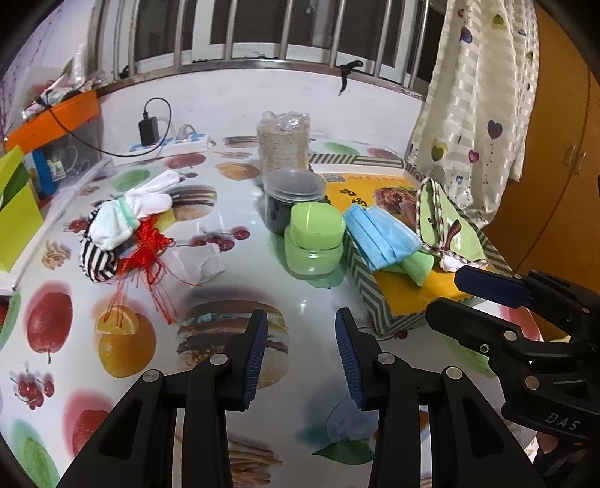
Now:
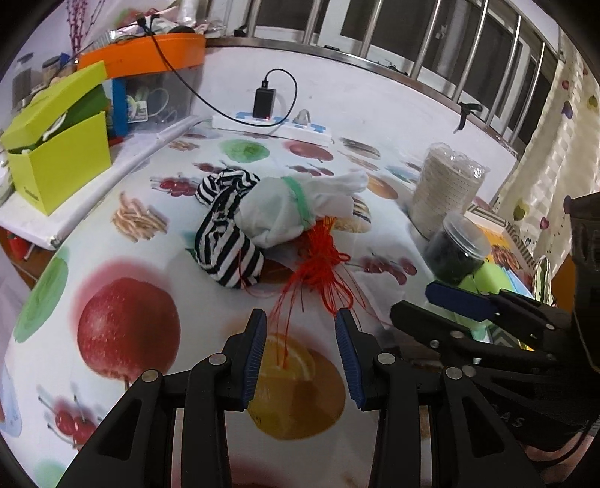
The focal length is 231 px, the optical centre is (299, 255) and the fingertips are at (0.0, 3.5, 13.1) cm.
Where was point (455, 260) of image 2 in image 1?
[282, 212]
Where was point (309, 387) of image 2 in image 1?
[133, 338]
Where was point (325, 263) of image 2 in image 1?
[147, 250]
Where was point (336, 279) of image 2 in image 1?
[156, 259]
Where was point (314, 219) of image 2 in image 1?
[136, 220]
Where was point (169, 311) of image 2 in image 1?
[68, 305]
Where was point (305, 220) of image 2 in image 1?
[128, 223]
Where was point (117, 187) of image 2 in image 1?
[45, 237]
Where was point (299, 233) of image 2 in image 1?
[130, 233]
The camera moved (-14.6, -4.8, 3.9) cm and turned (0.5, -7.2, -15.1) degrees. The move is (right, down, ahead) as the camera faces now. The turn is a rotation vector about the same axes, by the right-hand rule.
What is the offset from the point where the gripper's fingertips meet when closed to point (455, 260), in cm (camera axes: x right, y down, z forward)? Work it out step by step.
In image 1: (282, 212)
Lens distortion: too large to triangulate
Depth: about 21.0 cm
Right of the camera: about 17.0 cm
Down from the camera: about 0.6 cm
From the fingertips = (right, down, depth) - fingertips = (17.0, 0.6, 21.0) - (0.0, 3.5, 13.1) = (17.0, -2.9, 7.9) cm
Is that point where the fingertips would close? no
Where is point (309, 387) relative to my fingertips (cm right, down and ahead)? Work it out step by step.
In image 1: (133, 338)
Lens distortion: too large to triangulate
Depth: about 13.2 cm
Right of the camera: about 0.6 cm
Down from the camera: about 8.5 cm
From the fingertips = (right, down, depth) - fingertips = (0.6, 8.5, 13.2) - (0.0, 3.5, 13.1) = (0.6, 5.0, 0.1) cm
Is that point where the fingertips would close? no
